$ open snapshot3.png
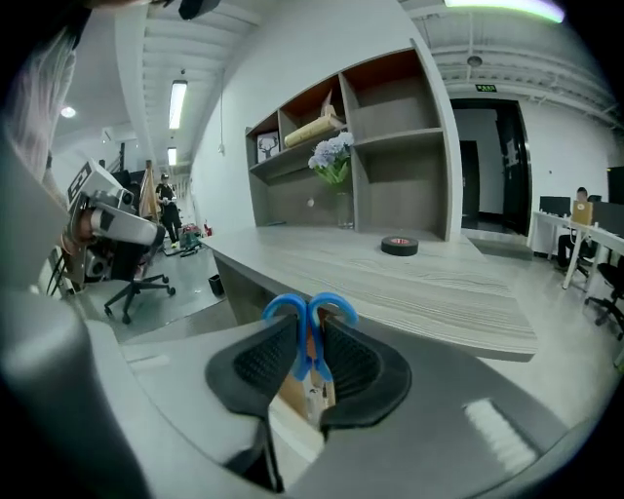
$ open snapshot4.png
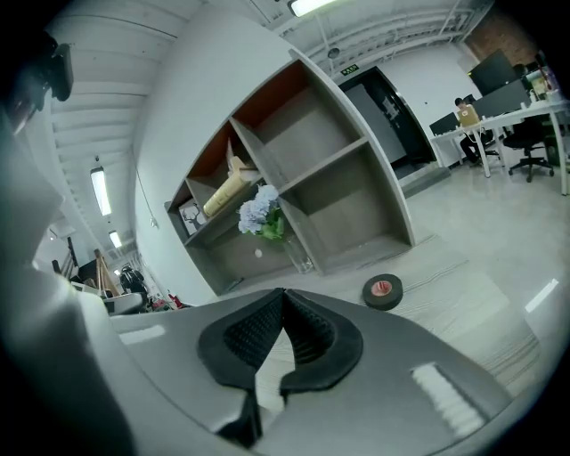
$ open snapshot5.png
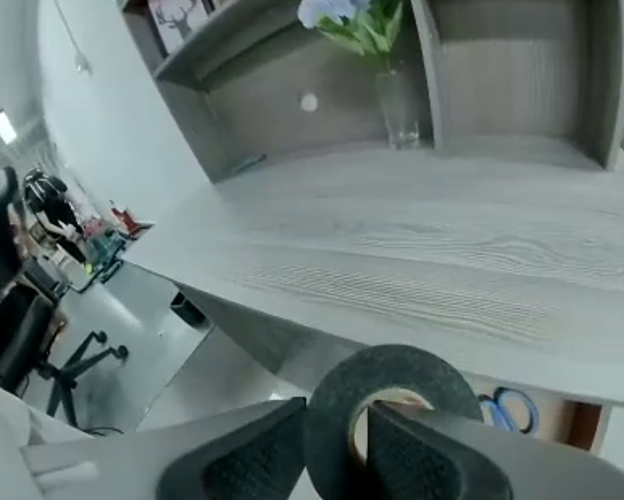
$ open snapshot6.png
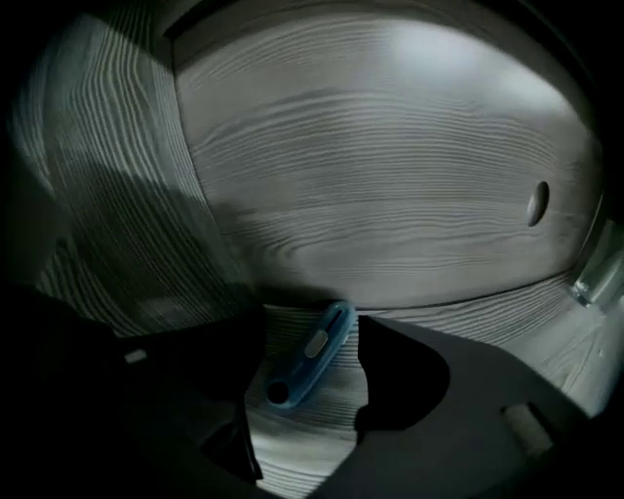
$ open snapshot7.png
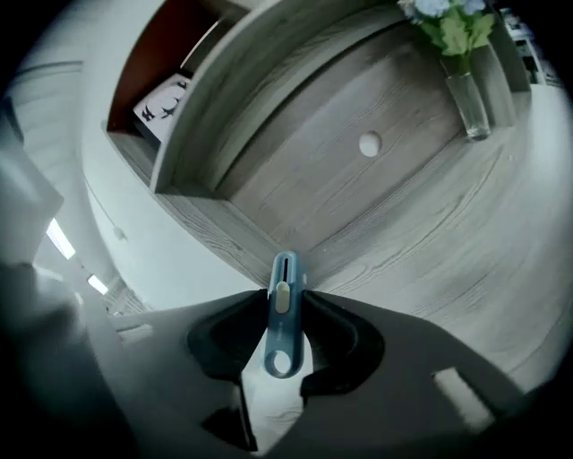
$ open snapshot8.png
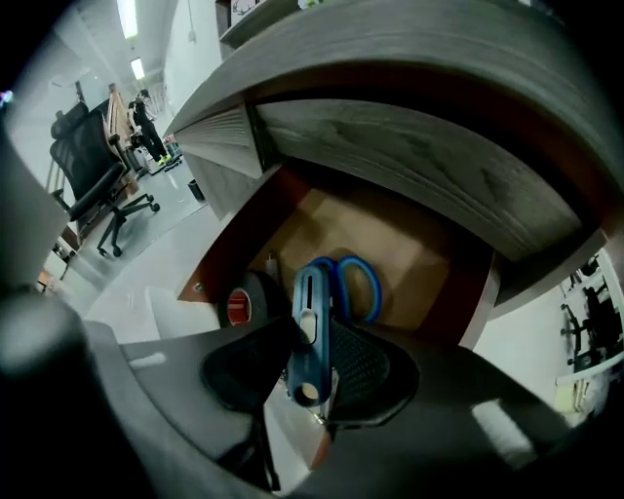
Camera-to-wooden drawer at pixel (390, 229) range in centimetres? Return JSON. {"estimate_cm": 13.0}
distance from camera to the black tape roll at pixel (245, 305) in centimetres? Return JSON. {"estimate_cm": 15.0}
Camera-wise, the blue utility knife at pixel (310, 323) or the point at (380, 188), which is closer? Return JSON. {"estimate": "blue utility knife at pixel (310, 323)"}
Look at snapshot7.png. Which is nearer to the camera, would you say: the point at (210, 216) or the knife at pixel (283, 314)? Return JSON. {"estimate": "knife at pixel (283, 314)"}
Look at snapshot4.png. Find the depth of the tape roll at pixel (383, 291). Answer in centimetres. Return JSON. {"estimate_cm": 19.1}
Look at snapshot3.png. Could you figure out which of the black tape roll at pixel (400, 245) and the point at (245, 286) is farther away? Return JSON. {"estimate": "point at (245, 286)"}
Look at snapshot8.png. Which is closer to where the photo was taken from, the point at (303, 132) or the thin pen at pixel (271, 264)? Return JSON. {"estimate": "point at (303, 132)"}
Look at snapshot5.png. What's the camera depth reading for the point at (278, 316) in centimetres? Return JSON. {"estimate_cm": 21.0}
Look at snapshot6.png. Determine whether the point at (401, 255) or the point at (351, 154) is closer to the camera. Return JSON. {"estimate": "point at (351, 154)"}
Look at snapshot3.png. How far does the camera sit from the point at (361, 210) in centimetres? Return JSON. {"estimate_cm": 45.1}
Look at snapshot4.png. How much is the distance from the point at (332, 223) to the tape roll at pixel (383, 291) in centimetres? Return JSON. {"estimate_cm": 27.7}
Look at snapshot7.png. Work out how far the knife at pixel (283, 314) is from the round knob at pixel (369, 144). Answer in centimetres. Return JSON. {"estimate_cm": 30.5}
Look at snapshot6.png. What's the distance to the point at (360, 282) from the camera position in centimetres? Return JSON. {"estimate_cm": 11.5}
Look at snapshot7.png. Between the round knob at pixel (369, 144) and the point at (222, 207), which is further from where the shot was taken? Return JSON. {"estimate": "point at (222, 207)"}
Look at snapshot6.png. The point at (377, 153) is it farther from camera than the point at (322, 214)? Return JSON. {"estimate": false}
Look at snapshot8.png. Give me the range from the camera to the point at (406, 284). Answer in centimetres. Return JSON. {"estimate_cm": 11.0}
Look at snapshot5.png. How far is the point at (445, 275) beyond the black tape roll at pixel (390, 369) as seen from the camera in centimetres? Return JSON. {"estimate_cm": 8.0}
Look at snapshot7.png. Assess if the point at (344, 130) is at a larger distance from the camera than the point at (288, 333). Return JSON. {"estimate": true}
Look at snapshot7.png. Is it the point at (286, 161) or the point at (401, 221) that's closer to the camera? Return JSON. {"estimate": "point at (401, 221)"}
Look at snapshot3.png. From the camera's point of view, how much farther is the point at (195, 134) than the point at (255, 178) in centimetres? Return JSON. {"estimate_cm": 150.9}
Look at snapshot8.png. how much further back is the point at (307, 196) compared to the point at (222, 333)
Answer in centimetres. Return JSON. {"estimate_cm": 11.5}
